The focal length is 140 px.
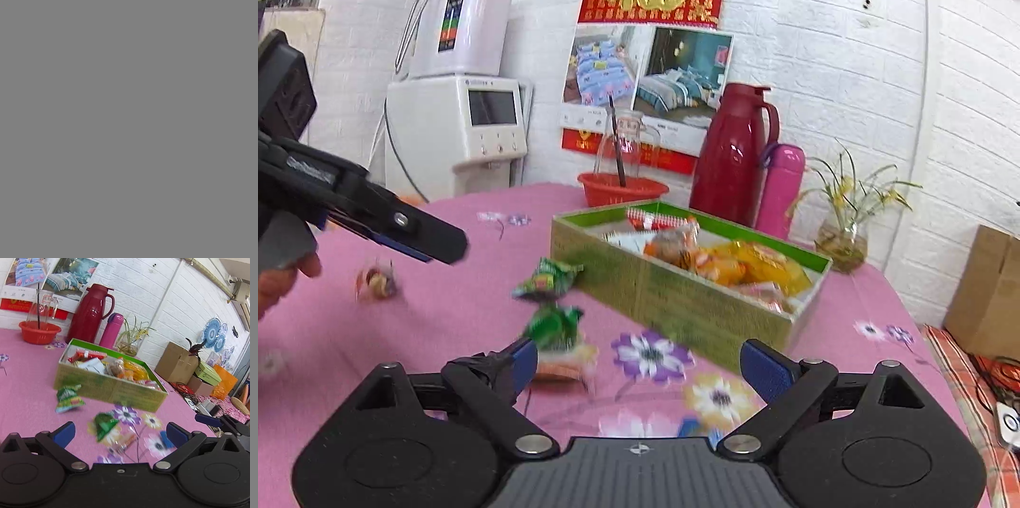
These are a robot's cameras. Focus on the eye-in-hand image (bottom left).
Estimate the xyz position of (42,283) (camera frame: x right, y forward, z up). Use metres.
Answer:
(-0.352, 0.431, 0.437)

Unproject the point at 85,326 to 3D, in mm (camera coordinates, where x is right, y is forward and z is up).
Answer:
(-165, 555, 238)

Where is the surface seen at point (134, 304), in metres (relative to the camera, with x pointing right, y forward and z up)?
(0.051, 0.698, 0.428)

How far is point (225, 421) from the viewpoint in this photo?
209 mm

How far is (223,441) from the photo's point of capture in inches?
2.67

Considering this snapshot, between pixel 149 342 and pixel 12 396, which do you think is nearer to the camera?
pixel 12 396

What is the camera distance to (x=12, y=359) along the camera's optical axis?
12.18 inches

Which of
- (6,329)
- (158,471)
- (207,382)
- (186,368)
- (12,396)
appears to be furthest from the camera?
(207,382)

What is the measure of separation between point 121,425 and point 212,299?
121.3 centimetres

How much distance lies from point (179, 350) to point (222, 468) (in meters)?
0.917

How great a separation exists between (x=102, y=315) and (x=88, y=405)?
1.466 ft

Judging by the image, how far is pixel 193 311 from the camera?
34.11 inches

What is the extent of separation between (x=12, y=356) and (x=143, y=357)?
765 millimetres

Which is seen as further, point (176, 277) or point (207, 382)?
point (207, 382)

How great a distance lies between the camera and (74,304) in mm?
554

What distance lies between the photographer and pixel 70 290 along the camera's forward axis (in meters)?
0.510

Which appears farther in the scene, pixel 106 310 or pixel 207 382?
pixel 207 382

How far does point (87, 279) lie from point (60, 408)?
1.918 ft

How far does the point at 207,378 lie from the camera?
1011 mm

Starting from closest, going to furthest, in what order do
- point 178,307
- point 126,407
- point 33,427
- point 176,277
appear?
point 33,427 → point 126,407 → point 176,277 → point 178,307

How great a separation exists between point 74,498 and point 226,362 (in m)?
1.993

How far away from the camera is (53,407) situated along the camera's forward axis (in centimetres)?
24.8

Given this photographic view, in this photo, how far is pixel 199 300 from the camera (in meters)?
0.827
